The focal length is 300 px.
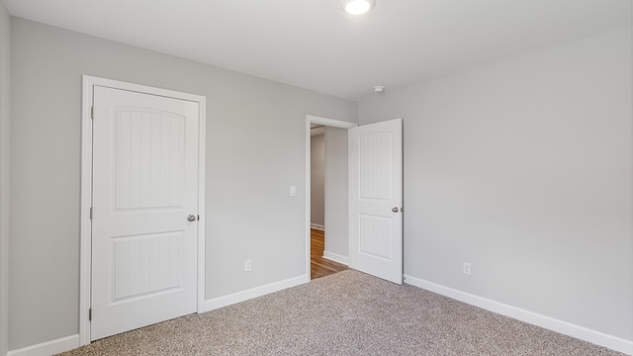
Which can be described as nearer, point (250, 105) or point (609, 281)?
point (609, 281)

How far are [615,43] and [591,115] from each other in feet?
1.71

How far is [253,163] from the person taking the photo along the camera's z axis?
313 centimetres

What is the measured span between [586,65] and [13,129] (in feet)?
13.7

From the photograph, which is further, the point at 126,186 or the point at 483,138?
the point at 483,138

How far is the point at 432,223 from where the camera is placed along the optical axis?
3.29 m

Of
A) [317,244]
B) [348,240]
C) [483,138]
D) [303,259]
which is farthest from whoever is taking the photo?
[317,244]

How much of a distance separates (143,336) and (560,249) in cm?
343

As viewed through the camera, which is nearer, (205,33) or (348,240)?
(205,33)

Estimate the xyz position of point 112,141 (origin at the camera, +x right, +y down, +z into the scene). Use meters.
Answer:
(-1.61, -0.28, 2.33)

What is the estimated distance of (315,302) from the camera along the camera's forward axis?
9.81ft

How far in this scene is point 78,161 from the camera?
2.21 metres

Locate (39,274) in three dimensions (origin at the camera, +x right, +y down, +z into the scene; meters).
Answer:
(-1.95, 0.68, 2.08)

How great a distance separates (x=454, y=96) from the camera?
3.09 m

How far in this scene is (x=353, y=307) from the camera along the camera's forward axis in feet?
9.41

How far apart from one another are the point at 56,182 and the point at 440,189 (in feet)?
11.2

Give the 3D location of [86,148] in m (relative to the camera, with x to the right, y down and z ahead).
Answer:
(-1.73, -0.22, 2.22)

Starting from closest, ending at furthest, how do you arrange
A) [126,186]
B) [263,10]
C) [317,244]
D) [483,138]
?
[263,10] → [126,186] → [483,138] → [317,244]

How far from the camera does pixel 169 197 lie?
260 cm

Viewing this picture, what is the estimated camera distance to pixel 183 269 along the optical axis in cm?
268

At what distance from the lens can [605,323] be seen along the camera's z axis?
2223mm

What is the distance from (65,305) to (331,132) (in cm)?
356

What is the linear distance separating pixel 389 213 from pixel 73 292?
3.04m
